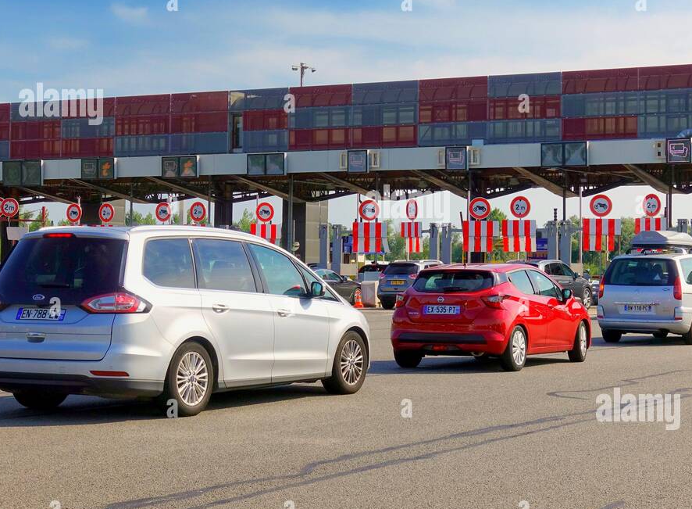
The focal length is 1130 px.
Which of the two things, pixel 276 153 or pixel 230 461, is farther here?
pixel 276 153

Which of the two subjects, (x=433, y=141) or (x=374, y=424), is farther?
(x=433, y=141)

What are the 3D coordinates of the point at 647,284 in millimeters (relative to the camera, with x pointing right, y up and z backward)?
(5702, -562, -21118)

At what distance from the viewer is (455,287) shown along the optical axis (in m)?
15.5

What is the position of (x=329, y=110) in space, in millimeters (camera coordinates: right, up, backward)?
(-870, 7476, -58902)

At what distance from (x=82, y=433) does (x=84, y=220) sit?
63.4 metres

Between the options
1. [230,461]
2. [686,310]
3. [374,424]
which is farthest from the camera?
[686,310]

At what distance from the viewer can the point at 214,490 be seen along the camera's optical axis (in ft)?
23.2

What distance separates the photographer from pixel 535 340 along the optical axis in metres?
16.0

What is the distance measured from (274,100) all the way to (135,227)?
5060 centimetres

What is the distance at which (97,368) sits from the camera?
9.92m

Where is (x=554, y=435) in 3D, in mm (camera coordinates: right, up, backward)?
(1761, -1528, -9513)

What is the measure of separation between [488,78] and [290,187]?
1125 cm

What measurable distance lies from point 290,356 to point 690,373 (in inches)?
251

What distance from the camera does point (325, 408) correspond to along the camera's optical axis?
11303 mm

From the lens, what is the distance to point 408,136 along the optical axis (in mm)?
57134

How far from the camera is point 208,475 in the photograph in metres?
7.58

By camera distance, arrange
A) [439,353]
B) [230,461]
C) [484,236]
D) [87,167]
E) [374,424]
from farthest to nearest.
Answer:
1. [87,167]
2. [484,236]
3. [439,353]
4. [374,424]
5. [230,461]

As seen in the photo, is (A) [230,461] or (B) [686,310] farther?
(B) [686,310]

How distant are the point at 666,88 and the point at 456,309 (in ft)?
131

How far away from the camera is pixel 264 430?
978cm

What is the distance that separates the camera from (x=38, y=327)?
10.2m

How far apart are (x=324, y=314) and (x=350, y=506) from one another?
5664 mm
